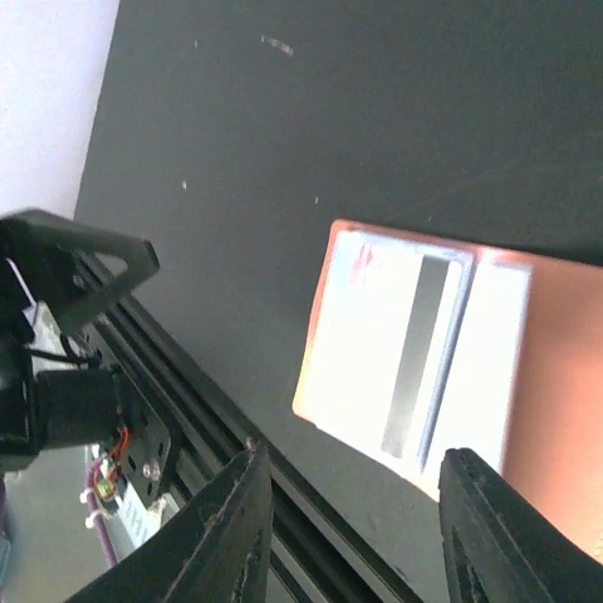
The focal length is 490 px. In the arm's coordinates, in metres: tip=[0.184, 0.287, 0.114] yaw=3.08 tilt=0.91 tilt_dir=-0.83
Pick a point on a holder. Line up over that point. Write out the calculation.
Holder: pixel (586, 364)
Where the gripper would land: (557, 425)
Error right in the image ≈ 0.011 m
Error up in the image ≈ 0.021 m
Image right, in the arm's axes = (cos(yaw), sin(yaw)) = (cos(3.08), sin(3.08)) = (-0.998, 0.062)
Image up, in the arm's axes = (-sin(yaw), cos(yaw)) = (-0.062, -0.998)
Move = error right · image right + error up · image up = 0.011 · (-0.998, 0.062) + 0.021 · (-0.062, -0.998) = (-0.012, -0.020) m
Goal = tip + move = (0.184, 0.287) + (-0.012, -0.020) = (0.172, 0.267) m
Length of the move = √((-0.012)² + (-0.020)²) = 0.023 m
Lined up before the move (within 0.02 m)? 0.023 ≥ 0.02, so no
